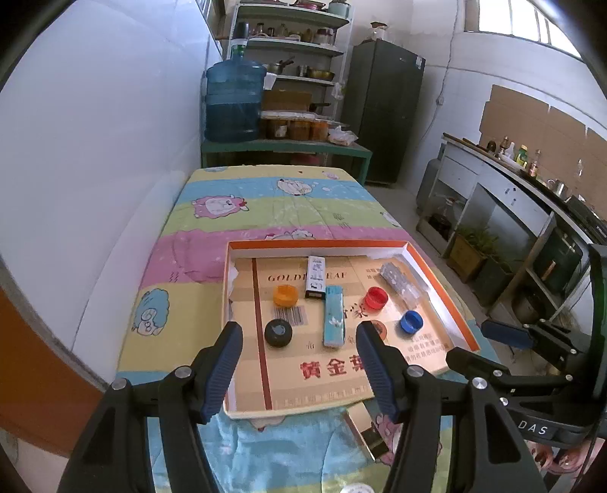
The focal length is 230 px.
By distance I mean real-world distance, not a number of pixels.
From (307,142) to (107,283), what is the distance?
1.015 m

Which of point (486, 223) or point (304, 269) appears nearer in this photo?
point (304, 269)

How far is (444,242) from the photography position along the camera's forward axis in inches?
52.24

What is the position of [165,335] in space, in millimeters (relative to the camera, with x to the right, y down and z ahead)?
(-154, 80, 225)

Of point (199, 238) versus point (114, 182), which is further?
point (199, 238)

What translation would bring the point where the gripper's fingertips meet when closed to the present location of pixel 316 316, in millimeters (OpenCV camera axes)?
(19, 26, 139)

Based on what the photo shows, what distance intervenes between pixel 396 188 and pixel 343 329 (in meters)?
2.377

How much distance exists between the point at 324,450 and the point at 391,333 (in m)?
0.161

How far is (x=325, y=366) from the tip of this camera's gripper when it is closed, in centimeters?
12.3

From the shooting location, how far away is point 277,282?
1.011ft

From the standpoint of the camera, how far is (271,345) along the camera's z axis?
23.6cm

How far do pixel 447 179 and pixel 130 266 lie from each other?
1613 mm

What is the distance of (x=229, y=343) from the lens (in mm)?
97

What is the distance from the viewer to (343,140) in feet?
3.302

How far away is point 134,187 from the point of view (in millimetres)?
263

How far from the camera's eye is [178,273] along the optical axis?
30.0 centimetres

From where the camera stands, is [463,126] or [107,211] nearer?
[107,211]

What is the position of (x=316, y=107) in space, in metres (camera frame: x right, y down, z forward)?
(0.143, -1.461, 1.814)

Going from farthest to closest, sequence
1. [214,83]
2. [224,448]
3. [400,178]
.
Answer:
[400,178]
[214,83]
[224,448]

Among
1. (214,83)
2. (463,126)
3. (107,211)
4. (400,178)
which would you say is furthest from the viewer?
(400,178)

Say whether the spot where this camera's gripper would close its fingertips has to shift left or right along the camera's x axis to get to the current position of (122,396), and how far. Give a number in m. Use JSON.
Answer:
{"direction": "left", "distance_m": 0.062}

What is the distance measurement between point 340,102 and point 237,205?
1.915 meters

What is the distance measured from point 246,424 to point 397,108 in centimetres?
235.5

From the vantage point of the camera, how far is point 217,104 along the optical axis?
2.545 ft

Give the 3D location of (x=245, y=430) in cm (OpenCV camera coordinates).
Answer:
(-4.9, 14.8, 16.5)

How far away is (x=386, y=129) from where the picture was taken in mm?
1794

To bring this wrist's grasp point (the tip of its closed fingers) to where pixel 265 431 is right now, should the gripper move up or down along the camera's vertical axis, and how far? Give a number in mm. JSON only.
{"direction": "down", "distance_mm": 114}
